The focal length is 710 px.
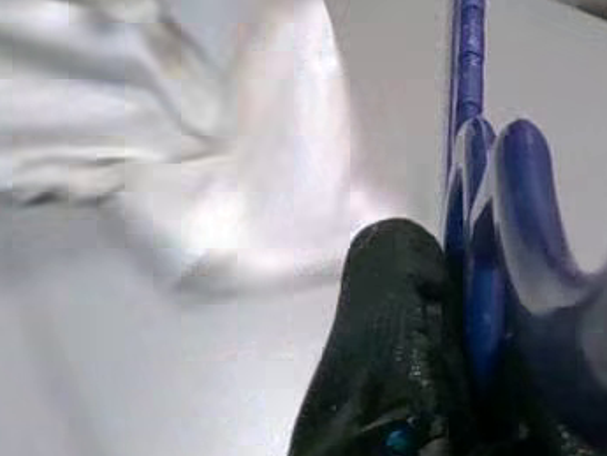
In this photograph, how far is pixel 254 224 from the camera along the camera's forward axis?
284 millimetres

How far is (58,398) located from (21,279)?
0.056m

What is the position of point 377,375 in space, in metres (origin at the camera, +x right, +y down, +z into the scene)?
(0.007, 0.013, 0.063)

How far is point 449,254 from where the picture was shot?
0.285 ft

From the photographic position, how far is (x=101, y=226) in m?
0.278

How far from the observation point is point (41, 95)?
31.6 centimetres

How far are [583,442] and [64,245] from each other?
0.237 metres

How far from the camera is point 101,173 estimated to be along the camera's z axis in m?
0.297

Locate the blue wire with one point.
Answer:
[467, 7]

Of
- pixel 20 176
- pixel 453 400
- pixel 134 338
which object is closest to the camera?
pixel 453 400

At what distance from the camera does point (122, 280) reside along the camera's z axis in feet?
0.849

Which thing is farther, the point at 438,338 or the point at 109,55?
the point at 109,55

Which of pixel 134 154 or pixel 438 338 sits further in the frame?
pixel 134 154

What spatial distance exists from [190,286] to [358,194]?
3.37 inches

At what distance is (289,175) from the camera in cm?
30.3

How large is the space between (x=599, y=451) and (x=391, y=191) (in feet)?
0.832

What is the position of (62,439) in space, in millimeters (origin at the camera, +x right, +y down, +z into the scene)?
(-67, 59, 210)

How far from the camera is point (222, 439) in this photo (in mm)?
214
